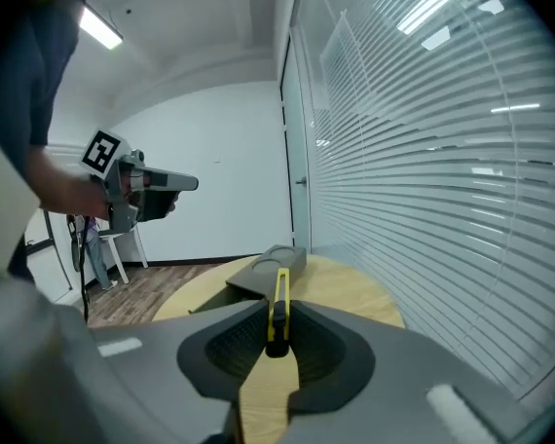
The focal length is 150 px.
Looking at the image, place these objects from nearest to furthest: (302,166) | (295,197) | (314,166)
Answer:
1. (314,166)
2. (302,166)
3. (295,197)

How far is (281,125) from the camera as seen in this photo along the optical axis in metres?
1.651

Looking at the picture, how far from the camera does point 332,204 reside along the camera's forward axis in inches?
26.39

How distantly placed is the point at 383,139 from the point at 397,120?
6.7 cm

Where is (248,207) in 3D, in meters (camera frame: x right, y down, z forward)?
(-0.364, -0.181, 1.852)

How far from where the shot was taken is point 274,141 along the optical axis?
169.5 centimetres

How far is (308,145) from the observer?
85.1 centimetres

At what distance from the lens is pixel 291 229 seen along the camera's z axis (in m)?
1.947

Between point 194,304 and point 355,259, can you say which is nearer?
point 194,304

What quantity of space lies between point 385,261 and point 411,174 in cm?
23.9

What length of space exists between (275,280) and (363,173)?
0.416 m

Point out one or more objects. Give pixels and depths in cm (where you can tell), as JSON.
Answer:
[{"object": "chair", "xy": [117, 262]}, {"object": "box", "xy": [276, 264], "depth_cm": 38.0}, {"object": "knife", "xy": [280, 282]}]

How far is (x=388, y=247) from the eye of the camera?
13.42 inches

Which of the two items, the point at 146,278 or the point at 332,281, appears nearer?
the point at 332,281

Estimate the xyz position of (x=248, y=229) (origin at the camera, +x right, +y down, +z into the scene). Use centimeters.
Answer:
(-37.7, 9.4, 191.2)

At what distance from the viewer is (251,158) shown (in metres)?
1.725

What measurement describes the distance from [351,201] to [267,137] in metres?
1.564

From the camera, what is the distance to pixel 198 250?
192.3 centimetres
